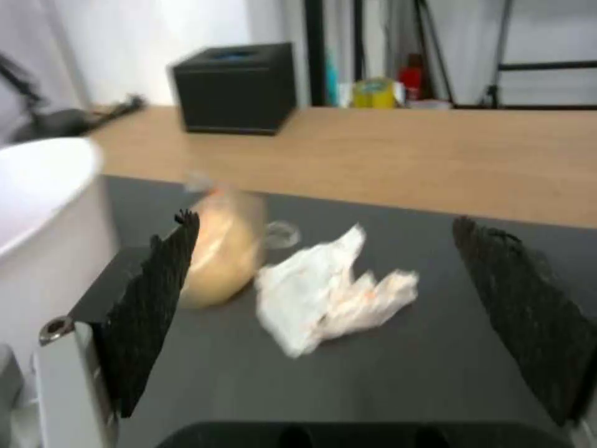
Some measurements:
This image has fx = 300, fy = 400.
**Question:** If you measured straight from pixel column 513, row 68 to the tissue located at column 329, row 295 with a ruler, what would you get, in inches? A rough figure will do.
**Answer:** 108 inches

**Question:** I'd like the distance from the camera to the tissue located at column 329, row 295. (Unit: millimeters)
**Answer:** 246 millimeters

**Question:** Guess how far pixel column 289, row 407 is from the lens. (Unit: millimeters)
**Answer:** 210 millimeters

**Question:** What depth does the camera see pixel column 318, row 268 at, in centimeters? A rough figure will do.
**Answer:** 27 centimeters

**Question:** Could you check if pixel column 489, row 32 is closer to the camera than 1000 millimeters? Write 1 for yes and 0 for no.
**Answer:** 0

